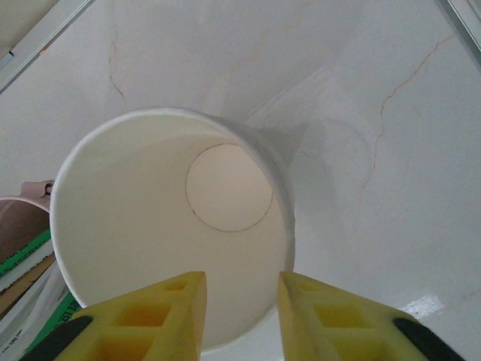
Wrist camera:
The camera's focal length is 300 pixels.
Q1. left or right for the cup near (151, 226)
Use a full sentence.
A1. To grasp the cup near (151, 226), the jaws have to slide left.

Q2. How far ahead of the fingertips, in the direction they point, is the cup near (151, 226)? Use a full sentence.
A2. Along the gripper's pointing direction, the cup near (151, 226) lies ahead of the fingertips by 6.1 centimetres.

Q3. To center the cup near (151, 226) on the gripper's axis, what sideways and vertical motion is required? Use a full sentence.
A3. In the end effector's frame, pointing the fingers straight at the cup near (151, 226) calls for a shift of 4.9 centimetres to the left and 2.1 centimetres down.

